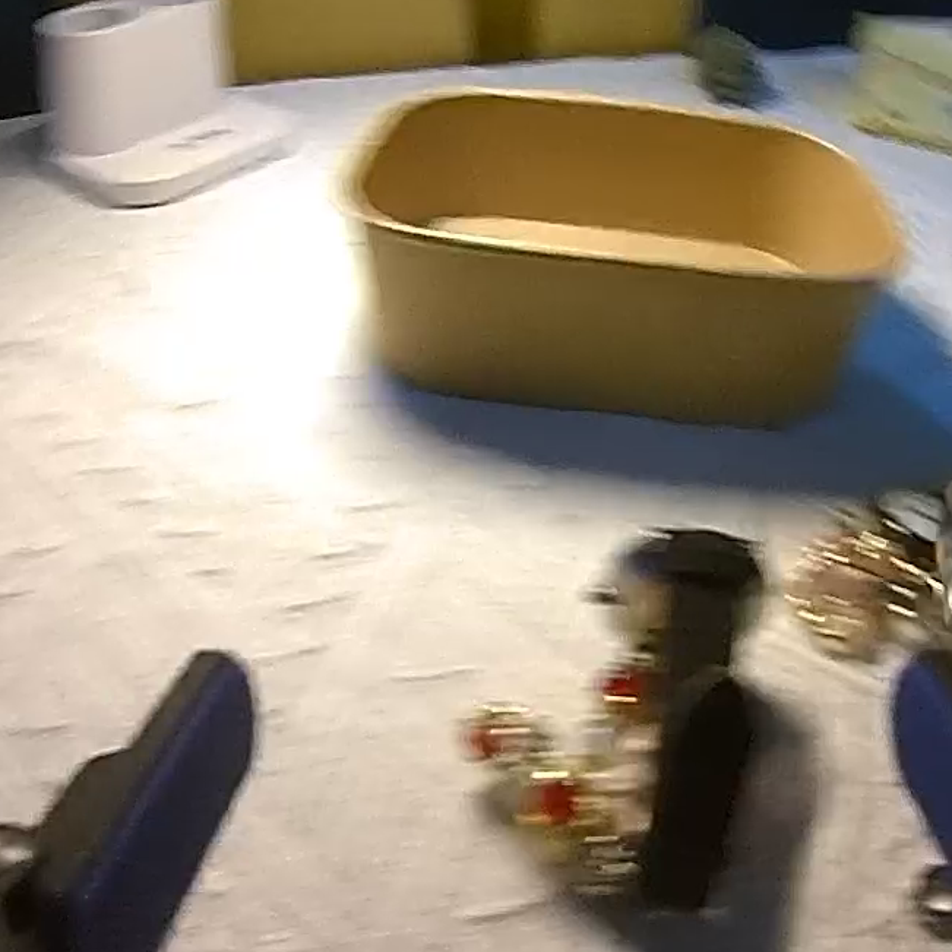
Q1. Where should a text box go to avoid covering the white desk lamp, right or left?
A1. Right.

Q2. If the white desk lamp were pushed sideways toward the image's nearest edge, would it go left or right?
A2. Left.

